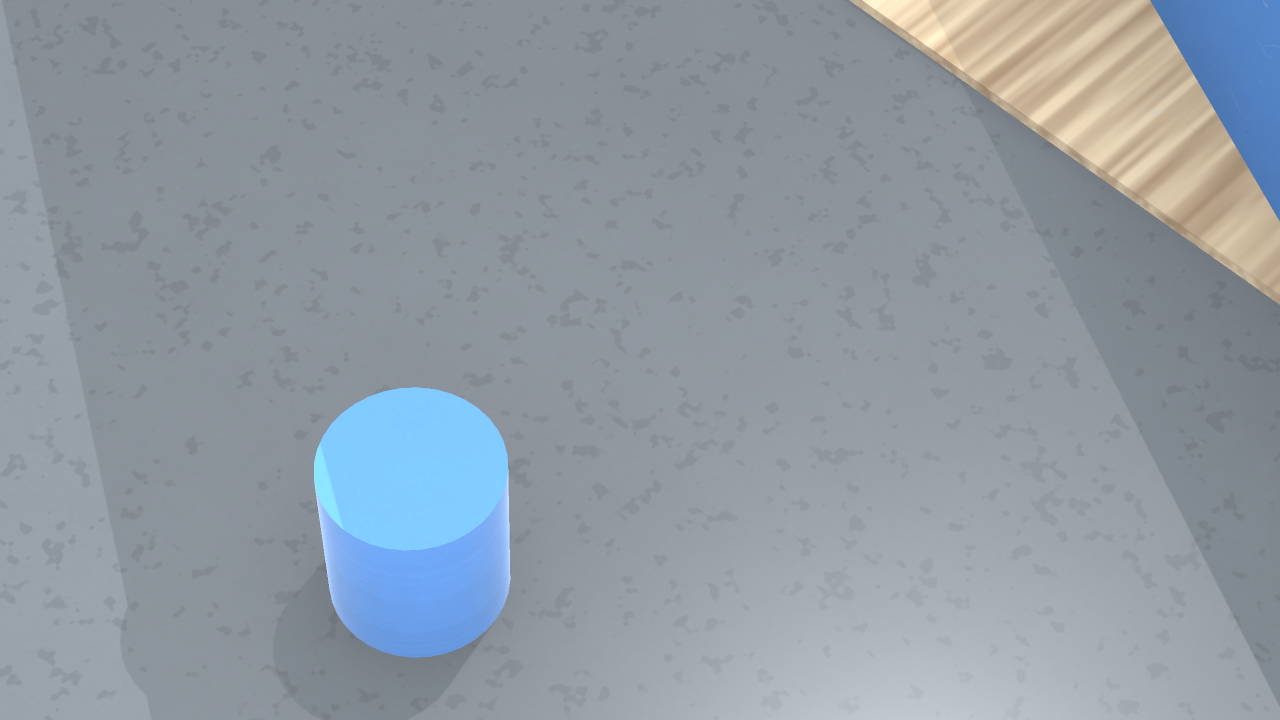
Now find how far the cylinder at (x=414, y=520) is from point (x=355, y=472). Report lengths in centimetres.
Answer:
1.0 centimetres.
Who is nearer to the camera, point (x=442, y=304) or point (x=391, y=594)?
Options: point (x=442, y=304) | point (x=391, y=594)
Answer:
point (x=391, y=594)
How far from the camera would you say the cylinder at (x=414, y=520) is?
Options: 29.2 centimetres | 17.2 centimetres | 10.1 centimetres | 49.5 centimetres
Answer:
29.2 centimetres
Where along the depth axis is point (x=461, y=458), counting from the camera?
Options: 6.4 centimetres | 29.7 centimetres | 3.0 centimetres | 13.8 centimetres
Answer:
29.7 centimetres
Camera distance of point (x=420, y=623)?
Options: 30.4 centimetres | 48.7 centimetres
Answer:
30.4 centimetres
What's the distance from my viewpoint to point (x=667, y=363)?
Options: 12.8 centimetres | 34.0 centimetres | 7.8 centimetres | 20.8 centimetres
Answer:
34.0 centimetres
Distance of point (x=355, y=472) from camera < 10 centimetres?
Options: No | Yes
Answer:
No
